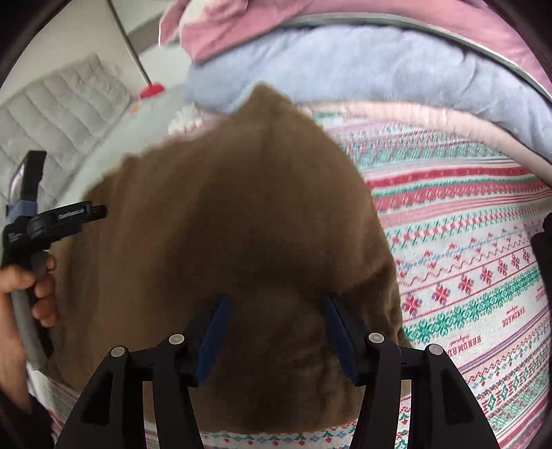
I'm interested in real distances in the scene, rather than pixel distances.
Question: Next, the distance between point (433, 305) and point (319, 304). Answer in a sentence.
Answer: That's roughly 10.7 cm.

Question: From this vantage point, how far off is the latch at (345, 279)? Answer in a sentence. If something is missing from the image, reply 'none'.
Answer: none

Question: From this vantage point, how far off is the brown garment at (224, 214)? Tell me briefly. If something is missing from the image, reply 'none'.
Answer: Maybe 14.4 cm.

